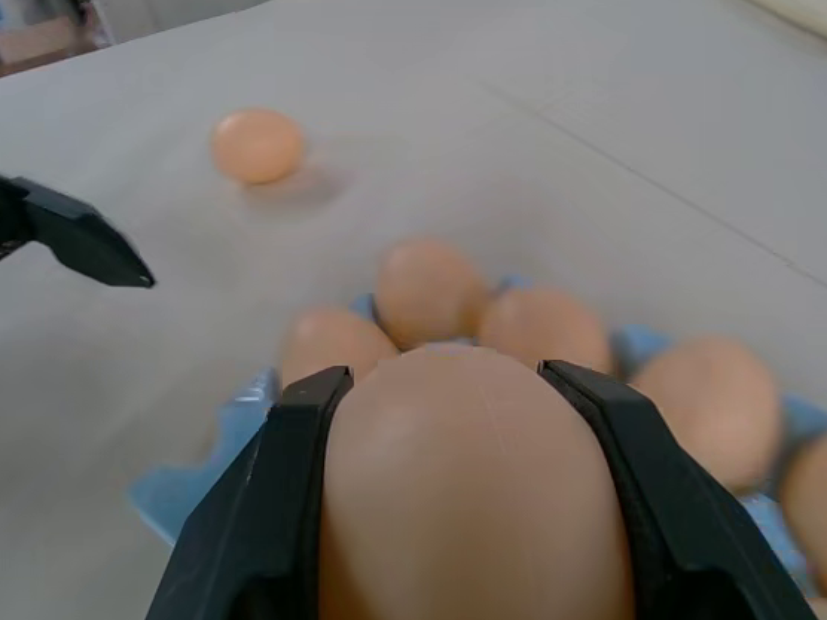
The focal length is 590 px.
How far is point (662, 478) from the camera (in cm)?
6.4
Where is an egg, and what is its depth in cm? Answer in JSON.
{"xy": [476, 555], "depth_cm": 5.8}
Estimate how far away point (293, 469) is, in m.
0.066
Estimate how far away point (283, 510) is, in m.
0.061
